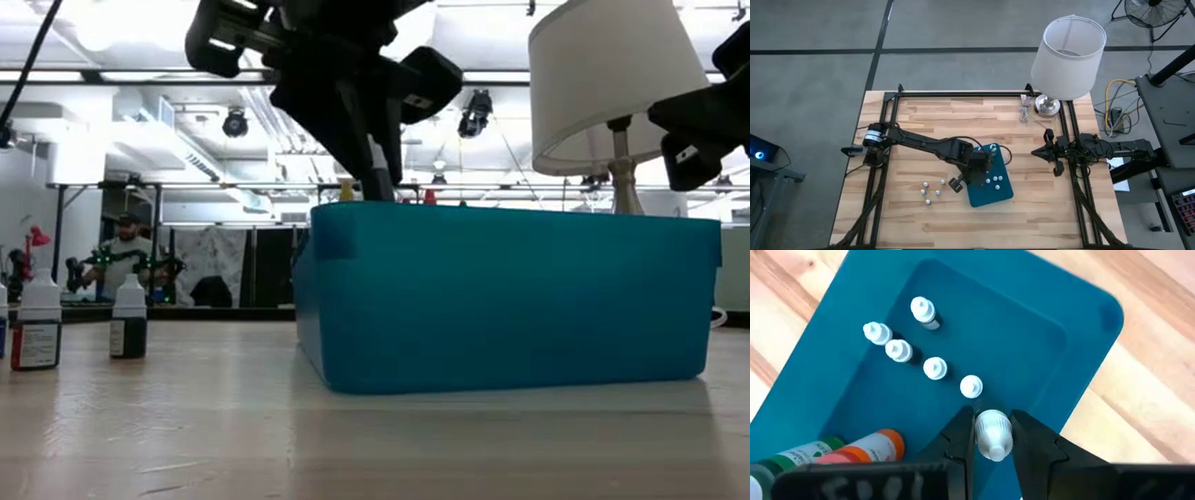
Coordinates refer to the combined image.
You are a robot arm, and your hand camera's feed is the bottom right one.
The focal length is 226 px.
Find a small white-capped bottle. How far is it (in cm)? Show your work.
Pixel: (992, 433)
Endpoints: (992, 408), (995, 461)
Size in the image = sqrt((995 - 992)^2 + (461 - 408)^2) = 53 px
Real size ≈ 2.2 cm
Distance from the camera = focal length * real size / size in the image = 226 * 2.2 / 53 = 9.4 cm
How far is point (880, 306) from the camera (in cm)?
20.9
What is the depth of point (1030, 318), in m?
0.208
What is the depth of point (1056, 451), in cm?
6.5
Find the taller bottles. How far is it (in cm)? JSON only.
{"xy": [854, 447], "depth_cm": 15.7}
